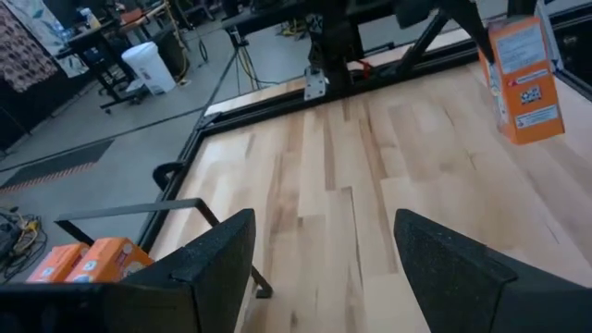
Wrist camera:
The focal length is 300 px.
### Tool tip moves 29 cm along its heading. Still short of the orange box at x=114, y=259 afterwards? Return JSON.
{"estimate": false}

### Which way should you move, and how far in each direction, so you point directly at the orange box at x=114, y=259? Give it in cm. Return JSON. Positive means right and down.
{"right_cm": -18.4, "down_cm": 12.0}

